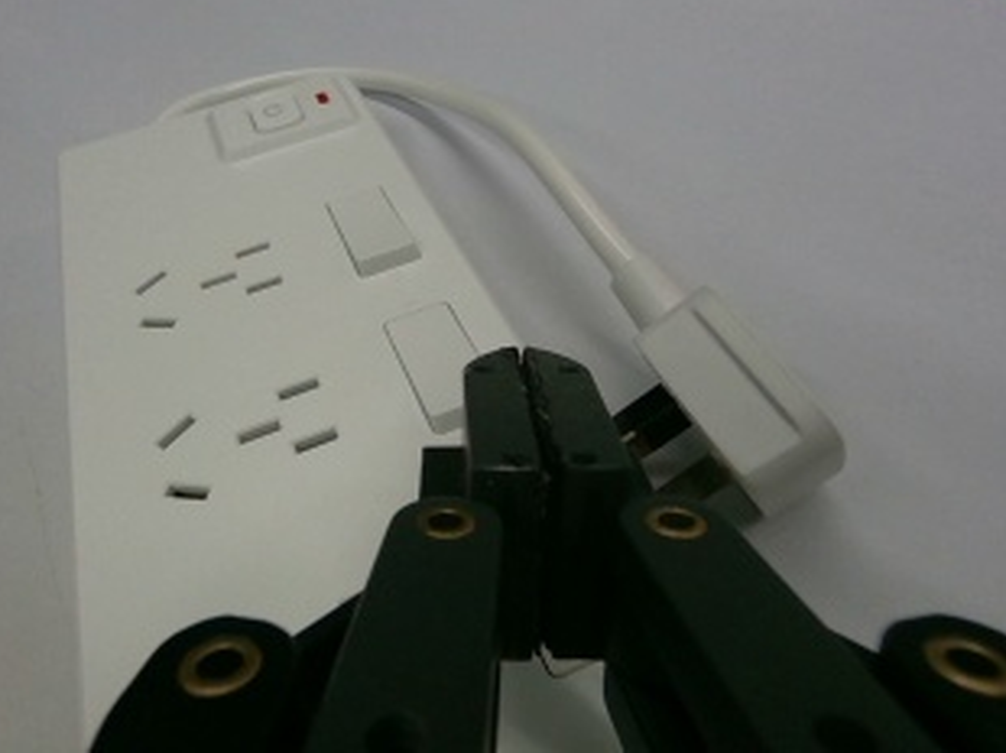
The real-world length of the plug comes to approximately 54mm.
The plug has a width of 16mm.
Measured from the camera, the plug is 107mm away.
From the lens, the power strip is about 144mm away.
